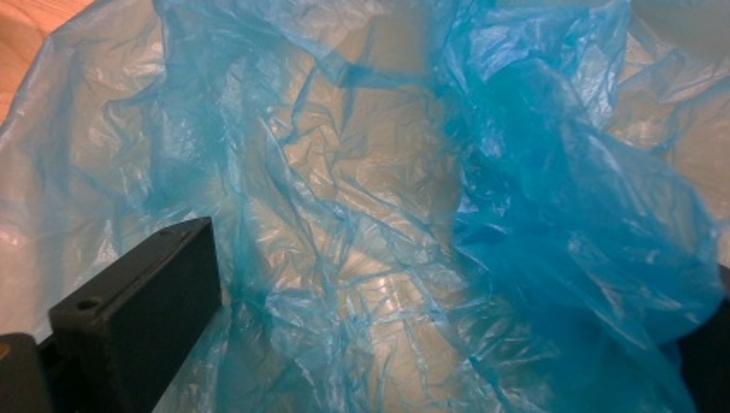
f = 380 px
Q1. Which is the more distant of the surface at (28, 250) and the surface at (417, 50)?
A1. Farther: the surface at (417, 50)

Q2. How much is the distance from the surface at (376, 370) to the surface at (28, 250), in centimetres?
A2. Somewhere around 9.5 cm.

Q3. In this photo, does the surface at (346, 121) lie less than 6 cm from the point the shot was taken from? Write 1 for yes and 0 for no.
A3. 0

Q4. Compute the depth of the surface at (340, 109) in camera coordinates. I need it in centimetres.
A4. That's 12.9 cm.

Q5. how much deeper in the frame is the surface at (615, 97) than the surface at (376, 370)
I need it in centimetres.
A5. 4.8 cm behind.

